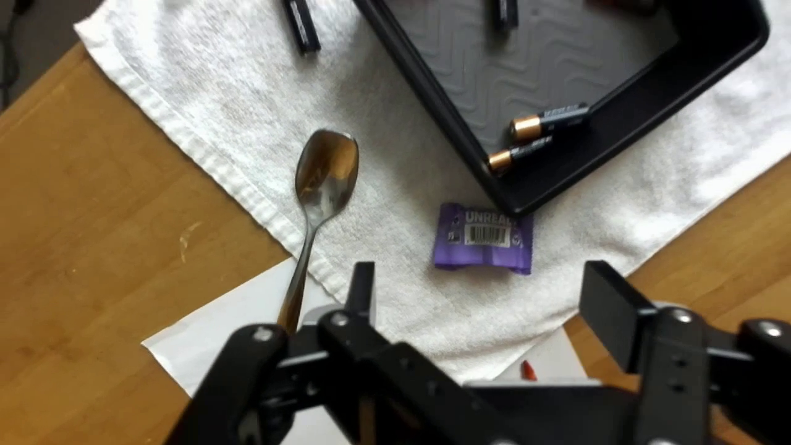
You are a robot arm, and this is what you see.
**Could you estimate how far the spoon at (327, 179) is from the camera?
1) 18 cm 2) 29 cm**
2

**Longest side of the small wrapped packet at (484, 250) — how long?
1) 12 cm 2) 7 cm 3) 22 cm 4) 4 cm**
2

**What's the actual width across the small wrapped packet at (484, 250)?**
4 cm

